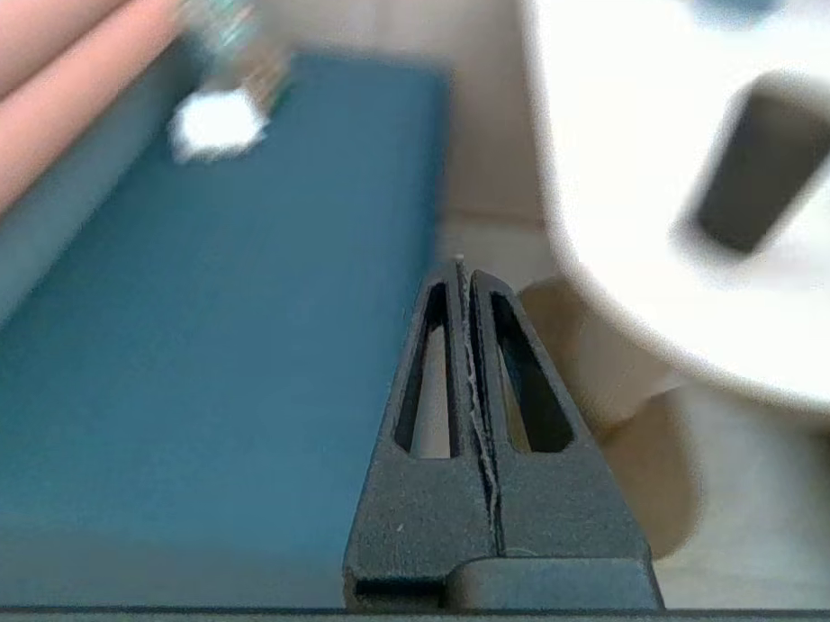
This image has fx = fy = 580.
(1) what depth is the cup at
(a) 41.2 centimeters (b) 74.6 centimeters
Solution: a
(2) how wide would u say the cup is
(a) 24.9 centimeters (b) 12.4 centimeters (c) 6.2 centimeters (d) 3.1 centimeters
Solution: c
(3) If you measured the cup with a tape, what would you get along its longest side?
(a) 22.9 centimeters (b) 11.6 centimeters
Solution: b
